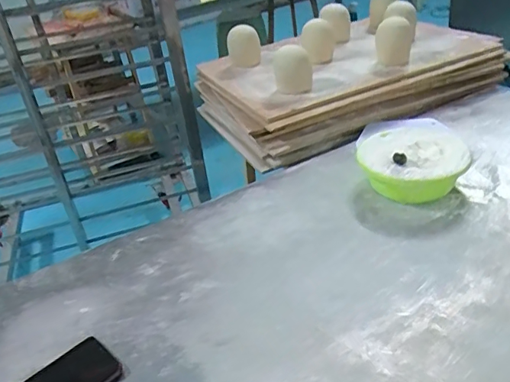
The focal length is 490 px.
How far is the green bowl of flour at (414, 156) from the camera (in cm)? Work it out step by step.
Edge pixels: (356, 160), (471, 160)
True size ≈ 19.0 cm
Apparent size = 471 - 356 = 115 px
Depth = focal length × true size / apparent size = 490 × 19.0 / 115 = 81.0 cm
